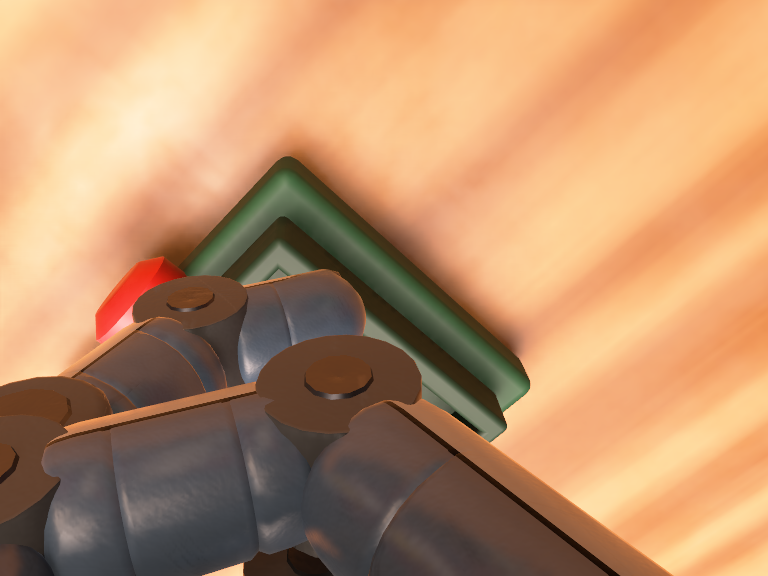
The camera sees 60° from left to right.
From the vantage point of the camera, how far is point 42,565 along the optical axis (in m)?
0.056

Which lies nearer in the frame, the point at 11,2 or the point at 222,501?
the point at 222,501

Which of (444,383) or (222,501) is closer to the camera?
(222,501)

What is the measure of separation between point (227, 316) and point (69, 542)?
49mm

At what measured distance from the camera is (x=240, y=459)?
0.062 m

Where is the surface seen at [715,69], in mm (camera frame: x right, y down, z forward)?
(91, -60, 182)

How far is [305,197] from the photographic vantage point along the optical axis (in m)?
0.171

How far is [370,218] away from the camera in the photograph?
19.4cm

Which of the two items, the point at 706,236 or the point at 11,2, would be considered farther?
the point at 706,236

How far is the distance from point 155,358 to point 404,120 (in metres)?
0.111

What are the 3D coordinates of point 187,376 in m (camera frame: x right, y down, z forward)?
(-0.028, 0.013, 0.095)

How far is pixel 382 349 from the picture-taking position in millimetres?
74

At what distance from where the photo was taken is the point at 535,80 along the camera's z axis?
0.179 m

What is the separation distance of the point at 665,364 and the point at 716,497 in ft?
0.238

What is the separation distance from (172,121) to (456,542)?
15.4 centimetres

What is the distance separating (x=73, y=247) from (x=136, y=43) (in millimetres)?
61

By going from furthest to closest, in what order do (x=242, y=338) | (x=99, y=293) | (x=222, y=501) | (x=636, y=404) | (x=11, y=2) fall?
(x=636, y=404) → (x=99, y=293) → (x=11, y=2) → (x=242, y=338) → (x=222, y=501)

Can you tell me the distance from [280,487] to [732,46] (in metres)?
0.178

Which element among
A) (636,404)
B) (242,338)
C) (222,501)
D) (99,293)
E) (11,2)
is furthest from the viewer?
(636,404)

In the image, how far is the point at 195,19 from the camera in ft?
0.543

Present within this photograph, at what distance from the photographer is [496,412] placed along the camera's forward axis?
0.191 metres

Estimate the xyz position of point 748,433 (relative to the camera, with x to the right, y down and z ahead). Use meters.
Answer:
(0.135, 0.054, 0.245)

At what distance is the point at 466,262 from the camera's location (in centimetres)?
20.3
